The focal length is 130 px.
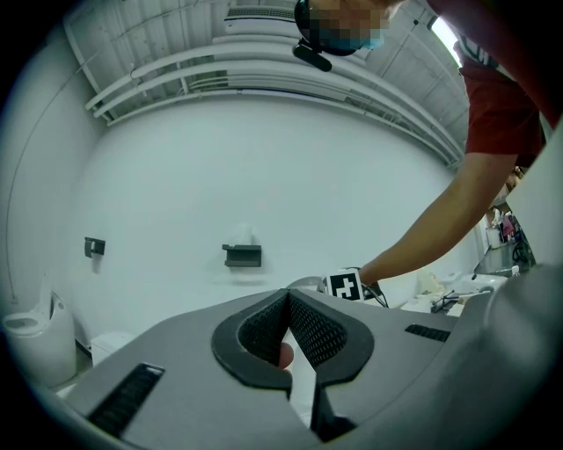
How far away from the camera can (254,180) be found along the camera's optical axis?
0.72m

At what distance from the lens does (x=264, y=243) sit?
0.63 m

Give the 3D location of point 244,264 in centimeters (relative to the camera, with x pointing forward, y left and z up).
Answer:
(52.2, 17.0, -16.8)

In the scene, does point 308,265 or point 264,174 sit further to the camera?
point 264,174

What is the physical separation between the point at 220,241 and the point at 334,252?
0.58m

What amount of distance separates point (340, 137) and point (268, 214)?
37.21 inches

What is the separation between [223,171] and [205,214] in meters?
0.27

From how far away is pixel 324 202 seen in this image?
2.473ft

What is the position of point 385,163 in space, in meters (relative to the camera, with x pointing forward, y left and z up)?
(1.004, -0.937, 0.568)

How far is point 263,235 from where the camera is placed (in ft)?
2.11

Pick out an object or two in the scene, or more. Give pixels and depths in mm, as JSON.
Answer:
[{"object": "wall", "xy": [274, 211], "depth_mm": 689}]

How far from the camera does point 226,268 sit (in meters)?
0.57

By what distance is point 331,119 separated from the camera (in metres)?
1.05

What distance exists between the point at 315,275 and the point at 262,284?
259 mm

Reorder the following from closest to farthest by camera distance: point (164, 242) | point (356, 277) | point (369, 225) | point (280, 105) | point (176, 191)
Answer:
point (356, 277) < point (164, 242) < point (176, 191) < point (369, 225) < point (280, 105)

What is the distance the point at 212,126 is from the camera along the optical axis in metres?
0.81

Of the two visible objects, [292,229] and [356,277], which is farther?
[292,229]

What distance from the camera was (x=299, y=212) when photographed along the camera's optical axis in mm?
710
